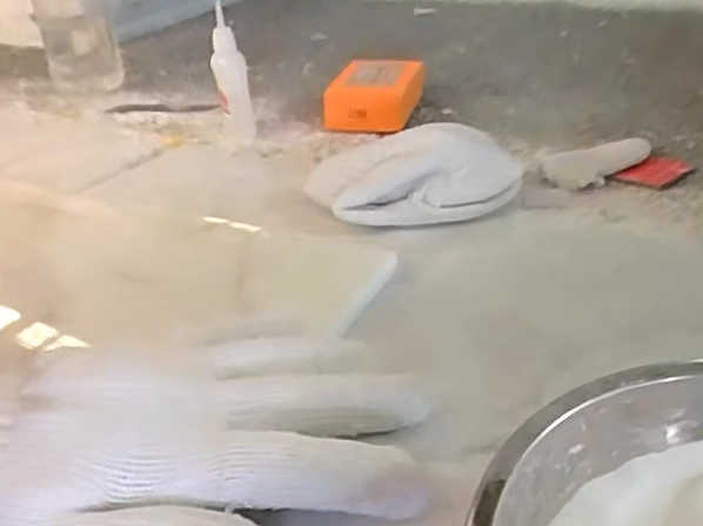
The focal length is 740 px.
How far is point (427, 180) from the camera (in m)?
0.392
